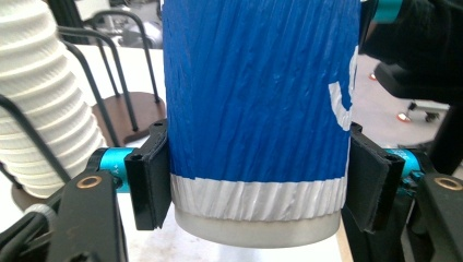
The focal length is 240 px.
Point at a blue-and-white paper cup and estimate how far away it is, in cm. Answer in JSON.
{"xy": [261, 55], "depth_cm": 6.3}
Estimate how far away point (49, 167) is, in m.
0.19
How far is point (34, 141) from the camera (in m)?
0.17
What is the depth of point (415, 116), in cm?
142.1
